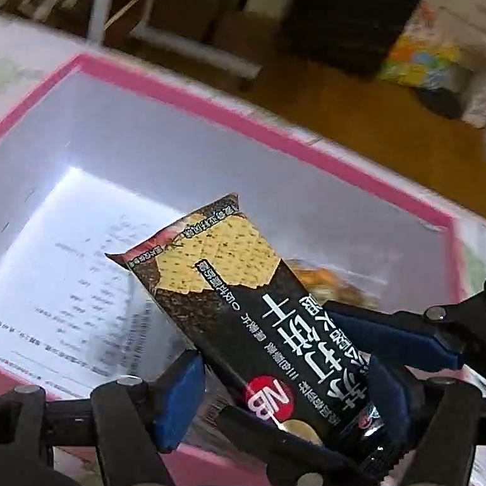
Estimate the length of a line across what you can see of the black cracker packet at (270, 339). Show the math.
Real size ≈ 9.7 cm
Opposite edges: (171, 225), (346, 426)
Size in the image = √((346 − 171)² + (426 − 225)²) = 267 px
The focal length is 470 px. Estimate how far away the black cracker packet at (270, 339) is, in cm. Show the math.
Depth = focal length × real size / size in the image = 470 × 9.7 / 267 = 17.1 cm
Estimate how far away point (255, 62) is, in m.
1.356
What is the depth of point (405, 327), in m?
0.173
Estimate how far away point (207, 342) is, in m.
0.154
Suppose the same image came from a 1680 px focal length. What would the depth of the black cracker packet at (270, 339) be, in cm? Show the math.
Depth = focal length × real size / size in the image = 1680 × 9.7 / 267 = 61.0 cm
